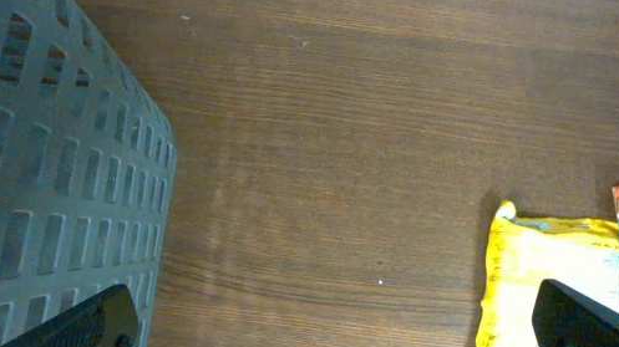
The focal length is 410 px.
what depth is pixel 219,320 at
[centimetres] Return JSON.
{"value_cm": 36.5}
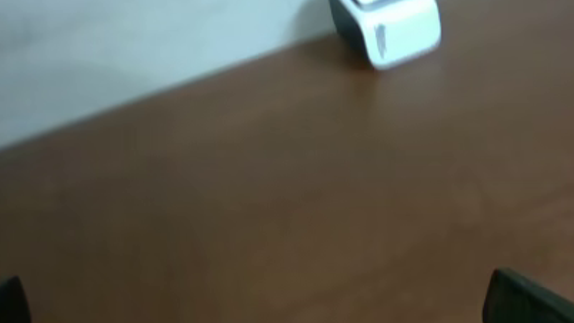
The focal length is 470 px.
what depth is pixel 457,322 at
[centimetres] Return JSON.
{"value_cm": 28.0}
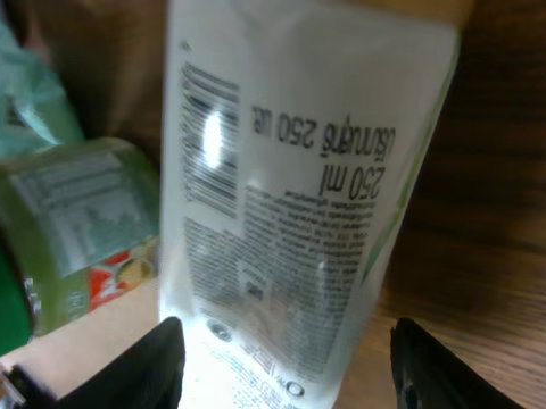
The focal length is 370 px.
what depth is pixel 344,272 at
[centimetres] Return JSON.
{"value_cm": 6.6}
